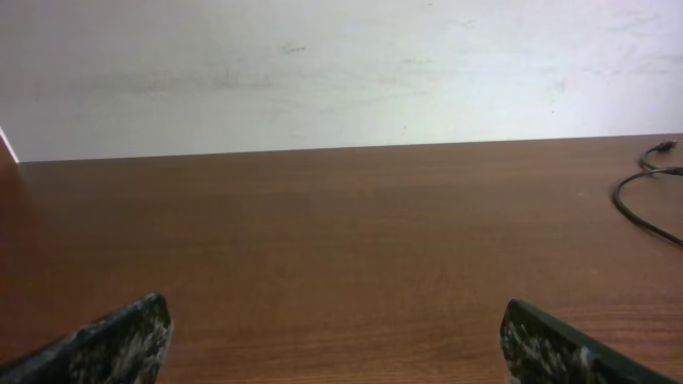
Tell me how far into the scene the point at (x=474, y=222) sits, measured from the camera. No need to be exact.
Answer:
approximately 17 inches
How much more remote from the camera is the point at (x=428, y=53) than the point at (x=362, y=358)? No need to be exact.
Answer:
approximately 11 inches
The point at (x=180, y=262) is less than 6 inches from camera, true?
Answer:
nope
